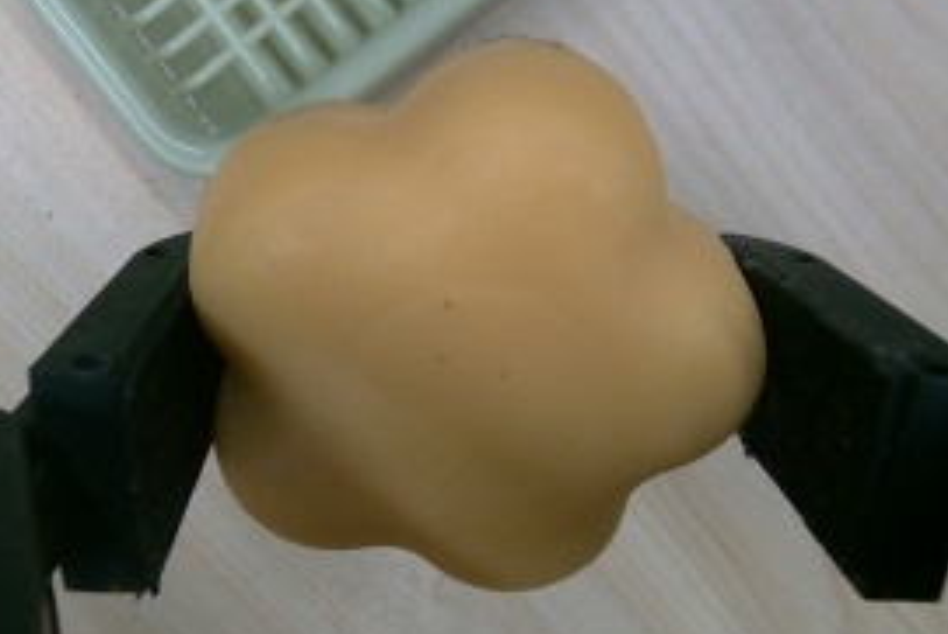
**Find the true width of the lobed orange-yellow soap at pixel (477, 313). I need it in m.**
0.059m

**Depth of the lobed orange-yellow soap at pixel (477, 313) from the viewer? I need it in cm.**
7.2cm

